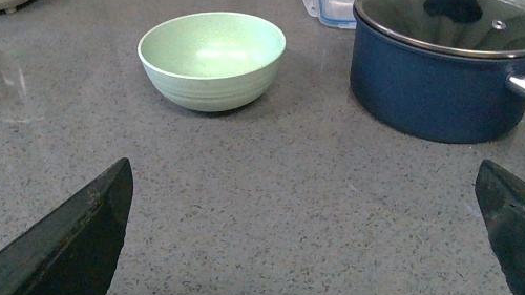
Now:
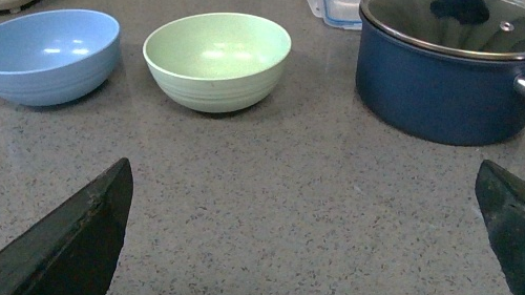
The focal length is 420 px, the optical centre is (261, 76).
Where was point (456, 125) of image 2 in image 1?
[449, 123]
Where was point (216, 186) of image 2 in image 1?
[211, 184]
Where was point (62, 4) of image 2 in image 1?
[58, 4]
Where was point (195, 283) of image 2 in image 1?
[189, 281]
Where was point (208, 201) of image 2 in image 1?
[202, 199]
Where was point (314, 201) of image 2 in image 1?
[308, 198]
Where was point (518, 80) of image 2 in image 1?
[510, 78]
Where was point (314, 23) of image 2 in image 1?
[309, 22]
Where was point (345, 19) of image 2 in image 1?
[341, 18]
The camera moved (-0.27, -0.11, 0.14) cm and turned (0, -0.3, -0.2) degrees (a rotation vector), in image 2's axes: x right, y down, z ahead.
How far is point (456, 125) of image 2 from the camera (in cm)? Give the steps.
Match in image 1: (449, 123)
Lens distortion: small
With the camera's turn undone = (449, 123) rotated by (0, 0.3, 0.2) degrees = (451, 124)
Shift in x = 451 - 456 = -5 px, too small to triangulate
Depth ≈ 32.9 cm
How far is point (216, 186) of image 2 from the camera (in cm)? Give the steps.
Match in image 1: (211, 184)
Lens distortion: small
With the camera's turn undone = (211, 184) rotated by (0, 0.3, 0.2) degrees = (213, 184)
Shift in x = 213 - 216 = -3 px, too small to triangulate
Depth ≈ 30.3 cm
